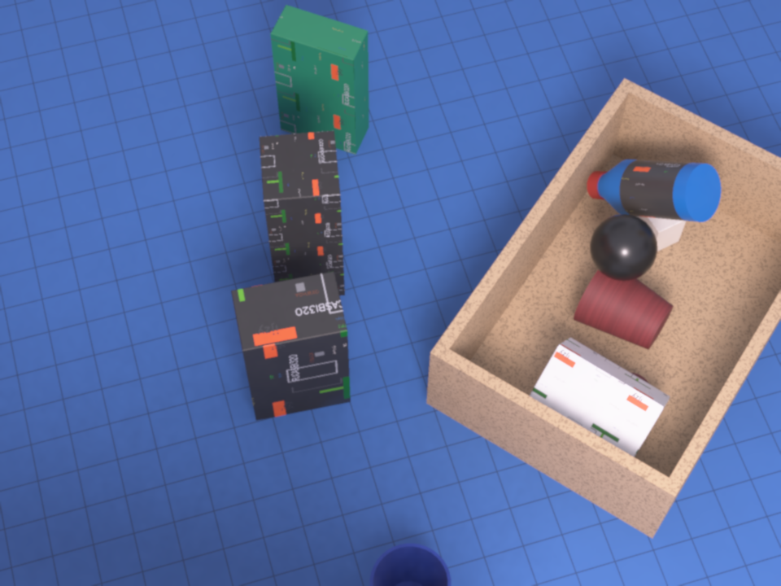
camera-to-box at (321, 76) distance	1.48 m
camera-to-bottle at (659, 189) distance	1.41 m
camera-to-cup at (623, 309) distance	1.42 m
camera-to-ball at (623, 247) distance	1.38 m
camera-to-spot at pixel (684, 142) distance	1.49 m
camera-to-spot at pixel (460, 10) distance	1.68 m
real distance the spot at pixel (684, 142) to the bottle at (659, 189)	0.10 m
